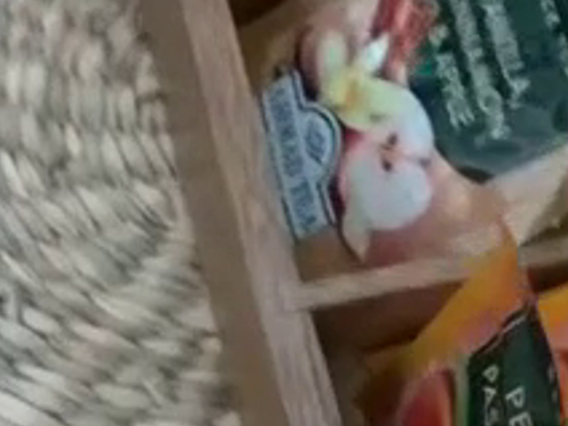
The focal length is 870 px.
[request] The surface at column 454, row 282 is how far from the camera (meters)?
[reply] 0.142
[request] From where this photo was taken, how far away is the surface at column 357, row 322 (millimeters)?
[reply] 144
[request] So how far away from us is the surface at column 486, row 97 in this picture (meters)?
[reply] 0.150
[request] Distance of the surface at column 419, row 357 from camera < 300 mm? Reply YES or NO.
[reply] YES.
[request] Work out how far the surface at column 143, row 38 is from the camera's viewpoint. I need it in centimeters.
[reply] 21.2
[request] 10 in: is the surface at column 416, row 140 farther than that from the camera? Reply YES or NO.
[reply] NO.
